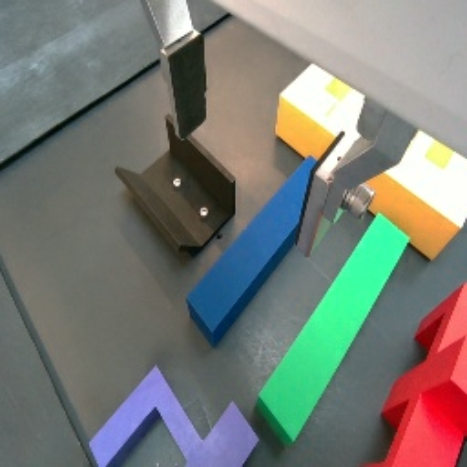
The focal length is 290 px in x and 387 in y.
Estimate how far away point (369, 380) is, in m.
0.268
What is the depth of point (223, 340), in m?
0.286
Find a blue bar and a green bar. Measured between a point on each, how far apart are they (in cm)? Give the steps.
Blue bar: pixel (265, 249), depth ≈ 28.8 cm
Green bar: pixel (342, 329), depth ≈ 25.3 cm
Gap across the image ≈ 8.3 cm
Depth gap = 28.8 - 25.3 = 3.5 cm
Total distance = √(gap across the image² + depth gap²) = √(8.3² + 3.5²) = 9.0 cm
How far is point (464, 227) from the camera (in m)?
0.343
